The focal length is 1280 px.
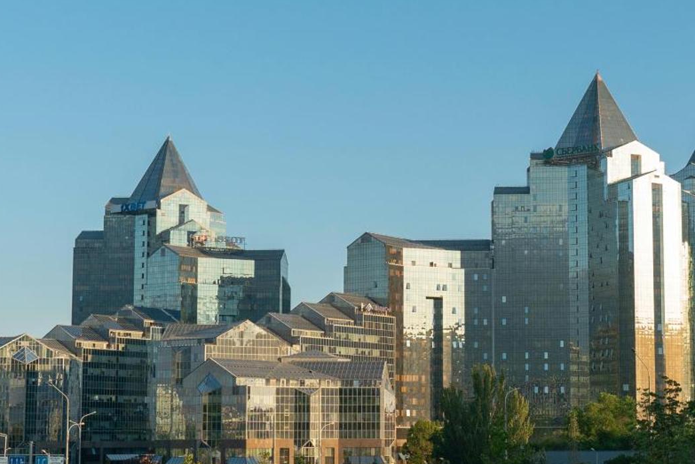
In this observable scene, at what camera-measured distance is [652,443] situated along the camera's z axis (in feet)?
200

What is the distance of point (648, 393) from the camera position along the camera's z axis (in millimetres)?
67675

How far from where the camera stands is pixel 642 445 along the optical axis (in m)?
62.7

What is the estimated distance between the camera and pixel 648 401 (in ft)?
216

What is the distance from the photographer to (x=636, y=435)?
64.0m

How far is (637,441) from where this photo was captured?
63519 millimetres

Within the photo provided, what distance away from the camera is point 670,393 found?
63.9 meters

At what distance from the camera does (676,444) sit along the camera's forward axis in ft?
184
